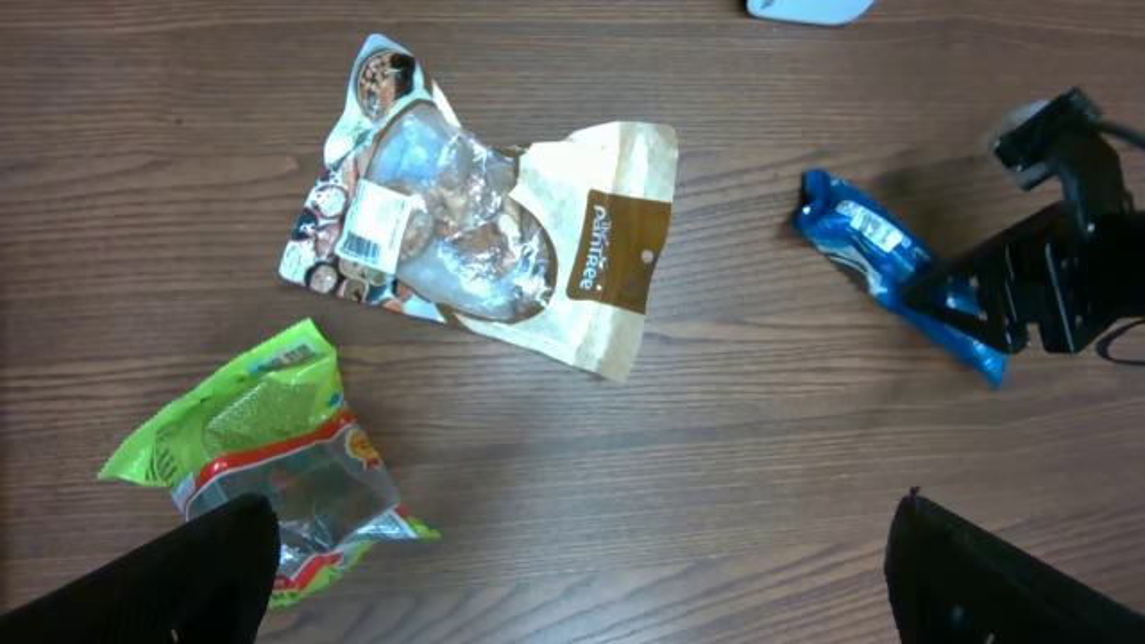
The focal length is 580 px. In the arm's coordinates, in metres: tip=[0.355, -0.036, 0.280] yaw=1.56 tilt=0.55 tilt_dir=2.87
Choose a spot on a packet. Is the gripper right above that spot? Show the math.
Packet: pixel (845, 222)
Going straight down, the gripper lands at: (504, 405)
Offset right in the image ≈ 0.225 m
Offset up in the image ≈ 0.125 m
Image right, in the arm's axes = (cos(yaw), sin(yaw)) = (cos(1.56), sin(1.56)) = (0.011, 1.000)
Image up, in the arm's axes = (-sin(yaw), cos(yaw)) = (-1.000, 0.011)
Move = offset right × image right + offset up × image up = 0.225 × (0.011, 1.000) + 0.125 × (-1.000, 0.011) = (-0.123, 0.226) m
Goal = tip + move = (0.355, -0.036) + (-0.123, 0.226) = (0.232, 0.190) m
Length of the move = √((-0.123)² + 0.226²) = 0.257 m
Lined up (within 0.02 m)? 0.257 ≥ 0.02, so no
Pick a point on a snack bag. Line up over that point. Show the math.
Snack bag: pixel (498, 242)
Going straight down, the gripper lands at: (504, 405)
Offset right in the image ≈ -0.007 m
Offset up in the image ≈ 0.101 m
Image right, in the arm's axes = (cos(yaw), sin(yaw)) = (cos(1.56), sin(1.56)) = (0.011, 1.000)
Image up, in the arm's axes = (-sin(yaw), cos(yaw)) = (-1.000, 0.011)
Move = offset right × image right + offset up × image up = -0.007 × (0.011, 1.000) + 0.101 × (-1.000, 0.011) = (-0.101, -0.006) m
Goal = tip + move = (0.355, -0.036) + (-0.101, -0.006) = (0.254, -0.042) m
Length of the move = √((-0.101)² + (-0.006)²) = 0.101 m
Lined up before the move (within 0.02 m)? 0.101 ≥ 0.02, so no
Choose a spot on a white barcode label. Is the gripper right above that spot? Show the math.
White barcode label: pixel (371, 229)
Going straight down, the gripper lands at: (504, 405)
Offset right in the image ≈ -0.081 m
Offset up in the image ≈ 0.104 m
Image right, in the arm's axes = (cos(yaw), sin(yaw)) = (cos(1.56), sin(1.56)) = (0.011, 1.000)
Image up, in the arm's axes = (-sin(yaw), cos(yaw)) = (-1.000, 0.011)
Move = offset right × image right + offset up × image up = -0.081 × (0.011, 1.000) + 0.104 × (-1.000, 0.011) = (-0.105, -0.080) m
Goal = tip + move = (0.355, -0.036) + (-0.105, -0.080) = (0.250, -0.116) m
Length of the move = √((-0.105)² + (-0.080)²) = 0.132 m
Lined up (within 0.02 m)? 0.132 ≥ 0.02, so no
